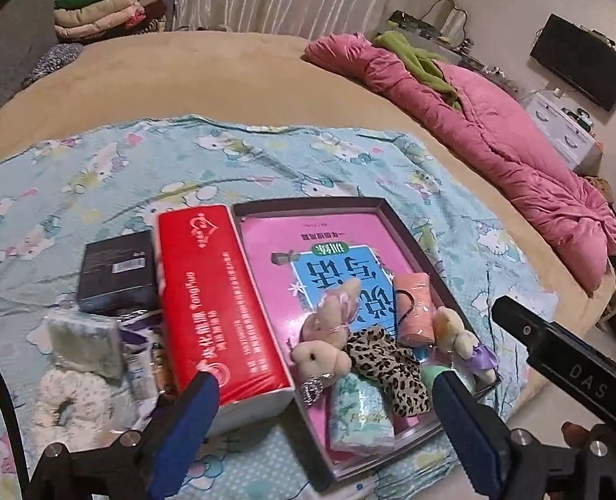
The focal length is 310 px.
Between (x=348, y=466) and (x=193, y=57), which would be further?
(x=193, y=57)

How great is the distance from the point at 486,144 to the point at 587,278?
459mm

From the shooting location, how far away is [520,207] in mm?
650

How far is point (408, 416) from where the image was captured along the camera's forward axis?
216 millimetres

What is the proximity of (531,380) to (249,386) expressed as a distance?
415mm

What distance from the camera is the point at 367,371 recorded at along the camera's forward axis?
0.781 ft

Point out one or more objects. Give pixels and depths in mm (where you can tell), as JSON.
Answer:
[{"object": "white scrunchie", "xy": [67, 403]}, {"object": "tray", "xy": [383, 208], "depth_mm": 442}]

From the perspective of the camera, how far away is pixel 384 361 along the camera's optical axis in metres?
0.24

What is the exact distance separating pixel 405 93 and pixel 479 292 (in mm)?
737

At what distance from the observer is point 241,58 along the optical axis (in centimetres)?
92.6

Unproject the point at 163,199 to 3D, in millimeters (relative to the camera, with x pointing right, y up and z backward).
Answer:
(-201, 76, -386)

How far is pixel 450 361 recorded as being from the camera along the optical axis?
268 millimetres

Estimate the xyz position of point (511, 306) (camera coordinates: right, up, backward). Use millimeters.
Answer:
(124, -31, -154)

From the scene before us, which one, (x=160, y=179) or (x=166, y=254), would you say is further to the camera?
(x=160, y=179)

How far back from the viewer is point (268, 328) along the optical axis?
20.7 cm

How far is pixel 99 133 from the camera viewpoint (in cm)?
45.3

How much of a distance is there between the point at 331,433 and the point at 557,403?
50.79 inches

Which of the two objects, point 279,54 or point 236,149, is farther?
point 279,54
